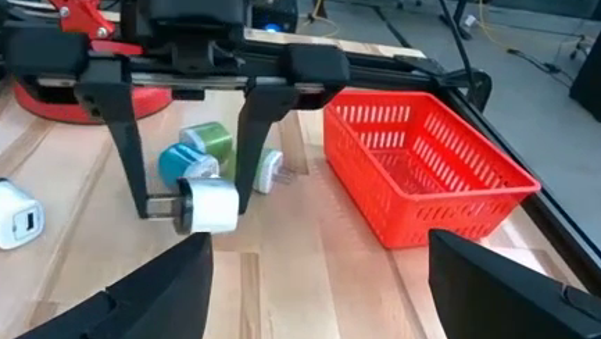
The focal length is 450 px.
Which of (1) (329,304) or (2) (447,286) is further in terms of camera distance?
(1) (329,304)

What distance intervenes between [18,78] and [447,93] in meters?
0.460

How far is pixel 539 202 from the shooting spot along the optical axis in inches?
14.86

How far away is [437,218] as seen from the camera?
0.992 ft

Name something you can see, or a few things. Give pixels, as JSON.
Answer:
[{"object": "red plastic mesh basket", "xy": [422, 168]}]

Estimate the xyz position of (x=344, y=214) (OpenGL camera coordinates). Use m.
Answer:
(0.033, -0.034, -0.344)

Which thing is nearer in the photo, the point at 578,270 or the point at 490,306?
the point at 490,306

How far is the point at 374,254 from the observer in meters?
0.311

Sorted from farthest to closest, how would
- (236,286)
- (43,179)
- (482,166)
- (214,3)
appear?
(482,166) > (43,179) > (236,286) > (214,3)

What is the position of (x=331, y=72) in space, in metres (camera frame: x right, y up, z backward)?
(0.018, 0.056, -0.264)

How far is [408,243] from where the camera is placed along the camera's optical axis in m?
0.316

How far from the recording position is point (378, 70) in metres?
0.585

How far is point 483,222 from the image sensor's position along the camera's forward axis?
0.324 meters

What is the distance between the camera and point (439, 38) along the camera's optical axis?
376.8 cm

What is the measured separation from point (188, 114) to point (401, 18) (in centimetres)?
405.9

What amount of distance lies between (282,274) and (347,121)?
17.1 cm

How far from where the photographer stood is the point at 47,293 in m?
0.241

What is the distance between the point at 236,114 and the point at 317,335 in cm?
26.1
